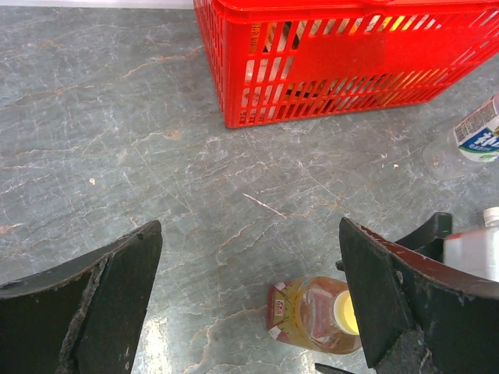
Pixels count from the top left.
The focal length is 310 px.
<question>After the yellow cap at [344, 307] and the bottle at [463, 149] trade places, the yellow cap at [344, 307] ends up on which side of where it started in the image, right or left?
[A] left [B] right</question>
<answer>[B] right</answer>
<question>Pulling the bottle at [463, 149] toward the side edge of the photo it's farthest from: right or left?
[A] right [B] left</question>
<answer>[B] left</answer>
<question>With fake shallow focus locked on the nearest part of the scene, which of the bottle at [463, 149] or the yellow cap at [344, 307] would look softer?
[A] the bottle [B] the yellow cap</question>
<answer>[A] the bottle</answer>
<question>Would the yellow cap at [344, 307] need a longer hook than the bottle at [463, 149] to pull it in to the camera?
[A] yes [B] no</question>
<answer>[B] no</answer>
